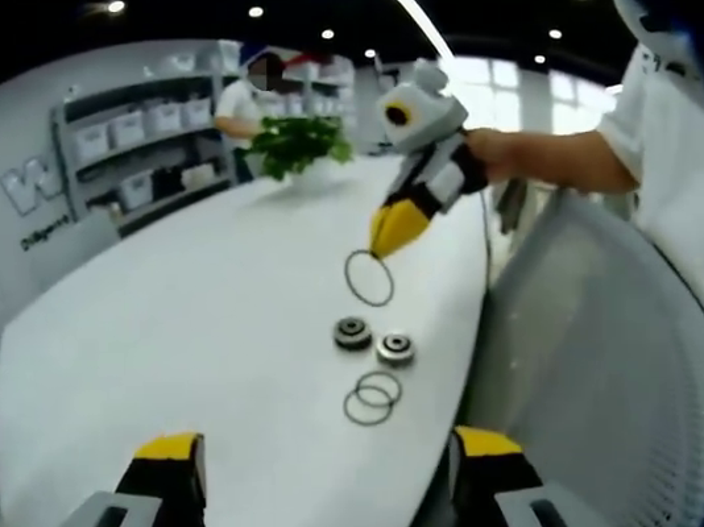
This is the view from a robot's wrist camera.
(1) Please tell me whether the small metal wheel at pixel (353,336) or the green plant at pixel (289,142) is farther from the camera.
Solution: The green plant is further away.
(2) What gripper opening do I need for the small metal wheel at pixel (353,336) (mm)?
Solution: My estimate is 40 millimeters.
